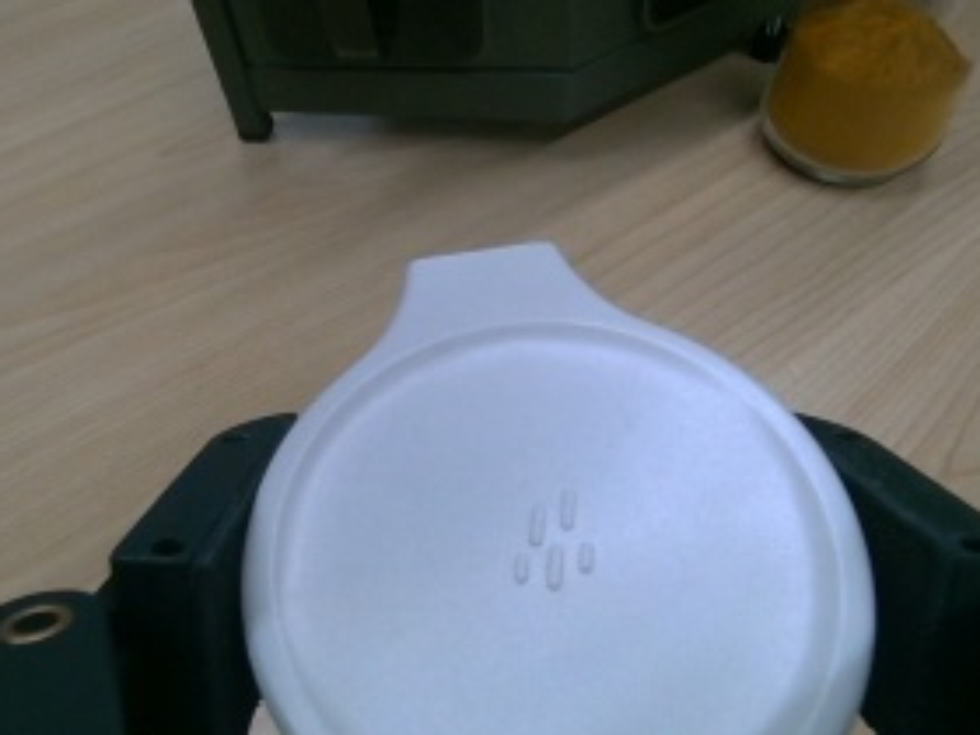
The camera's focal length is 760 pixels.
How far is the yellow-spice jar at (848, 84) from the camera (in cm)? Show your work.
Actual size ≈ 8.6 cm
Opposite edges: (785, 53), (944, 132)
Size in the image = sqrt((944 - 785)^2 + (132 - 53)^2) = 178 px
Distance = focal length * actual size / size in the image = 760 * 8.6 / 178 = 36.7 cm
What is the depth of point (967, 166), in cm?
40.9
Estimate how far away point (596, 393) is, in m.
0.086
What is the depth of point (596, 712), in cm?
7.0
